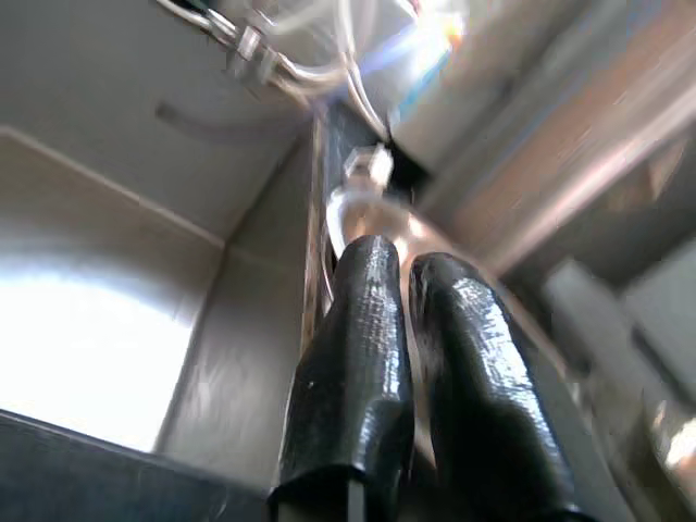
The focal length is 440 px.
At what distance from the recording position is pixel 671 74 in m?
0.280

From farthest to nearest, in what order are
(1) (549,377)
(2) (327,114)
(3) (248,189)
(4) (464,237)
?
(3) (248,189)
(2) (327,114)
(4) (464,237)
(1) (549,377)

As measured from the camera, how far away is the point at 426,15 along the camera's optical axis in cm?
46.4

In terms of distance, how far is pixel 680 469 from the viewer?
295 millimetres

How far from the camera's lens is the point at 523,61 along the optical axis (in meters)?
0.363

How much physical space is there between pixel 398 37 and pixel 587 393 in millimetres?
398

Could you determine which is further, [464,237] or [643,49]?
[464,237]

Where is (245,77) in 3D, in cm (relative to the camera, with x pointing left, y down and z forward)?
(8.2, -14.4, 34.4)

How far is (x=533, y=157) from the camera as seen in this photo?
31.7 centimetres

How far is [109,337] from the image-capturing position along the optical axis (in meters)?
0.405

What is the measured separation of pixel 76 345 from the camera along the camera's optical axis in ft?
1.256

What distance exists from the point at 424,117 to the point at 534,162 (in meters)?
0.132

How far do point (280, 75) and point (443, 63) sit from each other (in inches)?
5.82

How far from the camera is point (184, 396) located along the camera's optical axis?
38.5cm

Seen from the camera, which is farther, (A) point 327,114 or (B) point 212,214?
(B) point 212,214

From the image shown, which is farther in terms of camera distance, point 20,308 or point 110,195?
point 110,195

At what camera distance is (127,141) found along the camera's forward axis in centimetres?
49.5

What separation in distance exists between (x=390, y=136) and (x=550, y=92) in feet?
0.573

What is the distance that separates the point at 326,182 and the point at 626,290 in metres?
0.414

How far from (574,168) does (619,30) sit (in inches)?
3.56

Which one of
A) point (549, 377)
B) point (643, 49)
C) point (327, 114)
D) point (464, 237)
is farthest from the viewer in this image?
point (327, 114)

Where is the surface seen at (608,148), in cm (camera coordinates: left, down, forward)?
(-18.5, -7.8, 30.5)

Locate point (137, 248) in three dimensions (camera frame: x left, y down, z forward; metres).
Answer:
(0.242, -0.012, 0.494)
